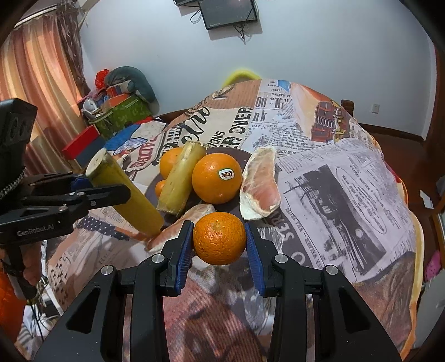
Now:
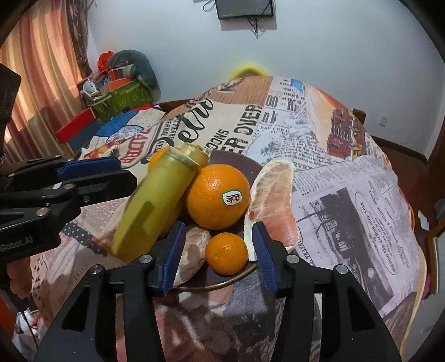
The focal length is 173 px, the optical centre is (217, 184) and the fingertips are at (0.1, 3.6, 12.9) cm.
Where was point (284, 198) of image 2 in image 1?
[268, 172]
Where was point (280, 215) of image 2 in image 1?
[265, 184]
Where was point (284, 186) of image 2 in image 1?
[267, 163]
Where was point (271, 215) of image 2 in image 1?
[258, 186]
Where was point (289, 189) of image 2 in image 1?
[272, 165]
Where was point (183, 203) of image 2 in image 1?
[190, 183]
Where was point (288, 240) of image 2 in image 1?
[272, 200]
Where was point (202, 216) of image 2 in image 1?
[205, 189]
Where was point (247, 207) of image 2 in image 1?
[240, 184]
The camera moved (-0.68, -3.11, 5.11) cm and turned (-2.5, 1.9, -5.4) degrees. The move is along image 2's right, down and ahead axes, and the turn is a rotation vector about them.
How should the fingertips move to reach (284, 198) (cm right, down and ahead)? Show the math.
In image 1: (268, 172)
Lens distortion: small
Without the rotation = (268, 172) rotated by (2.5, -1.9, 5.4) degrees = (263, 169)
Shift in y = 169 - 198 = -29 px
Pixels from centre = 169 - 184 = -15 px
Depth = (focal length × move down - pixels from centre × move ahead) / shift = (173 × (-3.11) - (-15) × 5.11) / (-29) = (-538.03 - (-76.65)) / (-29) = -461.38 / (-29) = 15.9 cm
Right of the camera ≈ 6.5 cm
Down from the camera ≈ 1.3 cm
From the fingertips = (right, down, depth) - fingertips = (6.5, 1.3, 15.9) - (0.1, 3.6, 12.9) = (6.4, -2.3, 3.0) cm
Between the fingers? no
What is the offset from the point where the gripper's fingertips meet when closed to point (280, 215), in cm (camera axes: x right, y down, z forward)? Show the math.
In image 1: (265, 184)
Lens distortion: small
Without the rotation = (265, 184) rotated by (2.5, -1.9, 5.4) degrees = (259, 181)
Shift in y = 181 - 215 = -34 px
Pixels from centre = 181 - 184 = -3 px
Depth = (focal length × move down - pixels from centre × move ahead) / shift = (173 × (-3.11) - (-3) × 5.11) / (-34) = (-538.03 - (-15.33)) / (-34) = -522.7 / (-34) = 15.4 cm
Right of the camera ≈ 6.0 cm
Down from the camera ≈ 2.9 cm
From the fingertips = (right, down, depth) - fingertips = (6.0, 2.9, 15.4) - (0.1, 3.6, 12.9) = (5.9, -0.7, 2.5) cm
Between the fingers? no
